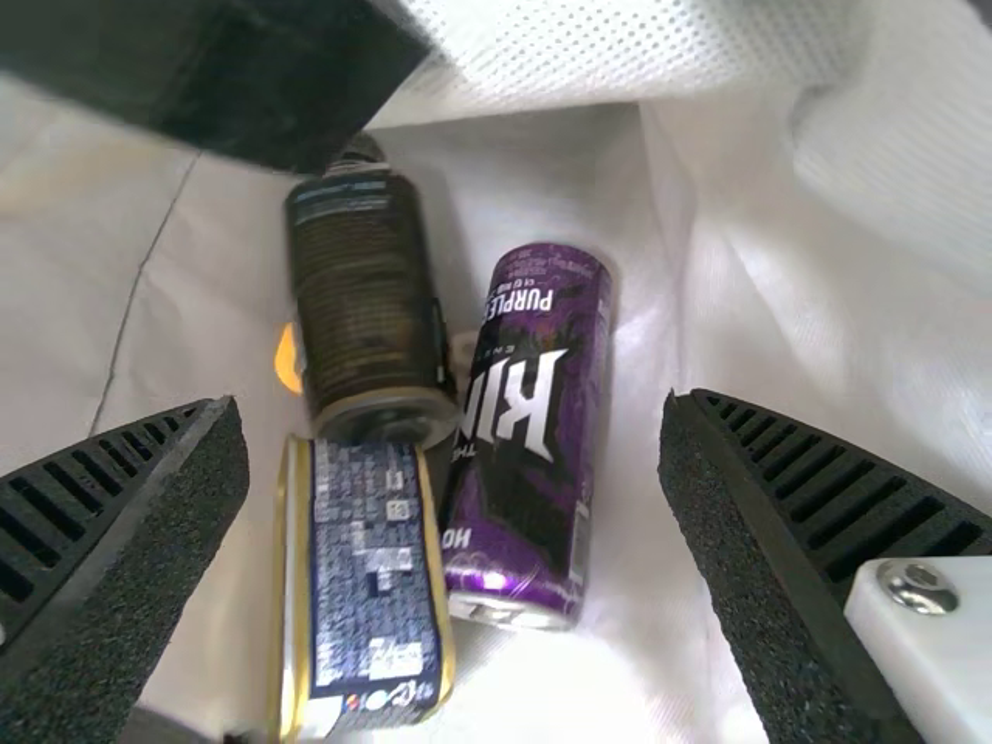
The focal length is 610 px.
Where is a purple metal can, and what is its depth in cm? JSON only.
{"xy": [515, 518], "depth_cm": 20.4}
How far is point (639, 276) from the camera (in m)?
0.32
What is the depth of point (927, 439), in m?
0.27
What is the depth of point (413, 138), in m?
0.37
